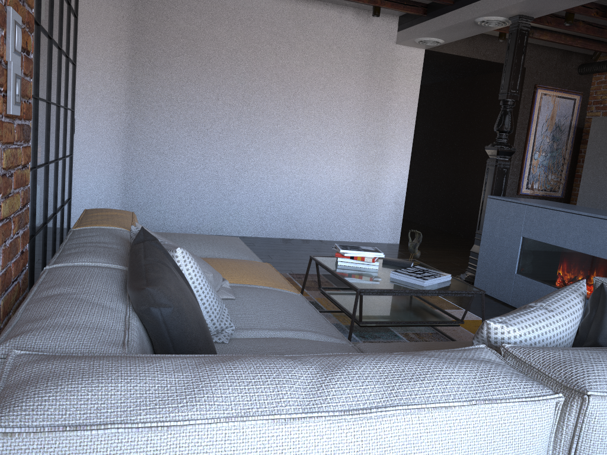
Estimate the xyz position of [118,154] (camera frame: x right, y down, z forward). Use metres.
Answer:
(-1.95, -0.81, 5.56)

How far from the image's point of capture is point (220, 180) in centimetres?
593

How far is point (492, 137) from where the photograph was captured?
293 inches

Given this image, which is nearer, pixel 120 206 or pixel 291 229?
pixel 120 206

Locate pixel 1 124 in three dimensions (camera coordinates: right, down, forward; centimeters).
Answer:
(-73, -26, 128)

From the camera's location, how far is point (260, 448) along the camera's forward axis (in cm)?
84

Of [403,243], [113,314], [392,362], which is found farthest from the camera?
[403,243]

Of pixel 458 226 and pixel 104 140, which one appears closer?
pixel 104 140

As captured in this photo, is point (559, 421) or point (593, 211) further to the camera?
point (593, 211)

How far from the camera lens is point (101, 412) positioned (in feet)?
2.56

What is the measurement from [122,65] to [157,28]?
1.73ft

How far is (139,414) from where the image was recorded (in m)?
0.80

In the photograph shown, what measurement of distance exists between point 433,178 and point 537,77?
2.39 metres

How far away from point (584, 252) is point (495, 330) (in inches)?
104

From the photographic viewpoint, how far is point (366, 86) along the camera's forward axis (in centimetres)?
625

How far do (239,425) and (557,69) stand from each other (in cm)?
751

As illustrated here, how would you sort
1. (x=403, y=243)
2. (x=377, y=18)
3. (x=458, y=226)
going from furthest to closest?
(x=458, y=226), (x=403, y=243), (x=377, y=18)

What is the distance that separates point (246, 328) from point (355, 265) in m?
1.36

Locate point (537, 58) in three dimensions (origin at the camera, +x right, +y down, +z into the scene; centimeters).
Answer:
(307, -226, 689)

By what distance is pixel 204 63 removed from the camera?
223 inches

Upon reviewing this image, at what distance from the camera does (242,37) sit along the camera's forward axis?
5.73 m

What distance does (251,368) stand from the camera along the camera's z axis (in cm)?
95

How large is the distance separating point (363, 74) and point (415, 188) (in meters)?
3.59
